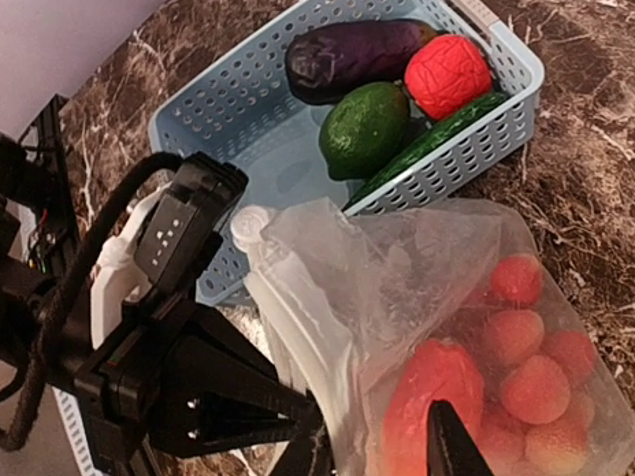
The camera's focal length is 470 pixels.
If the eggplant at (333, 59) and the bumpy red ball at (449, 73) swapped places, which way would the bumpy red ball at (449, 73) have to move across the image, left or right? Answer: left
Hooking the bumpy red ball at (449, 73) and towing it rightward across the picture would take it which way, away from the centre or toward the centre? Answer: away from the centre
Suppose the eggplant at (333, 59) was the goal and the gripper had been traveling to the left as the camera sees it. Has it stopped short or overshot? Answer: stopped short
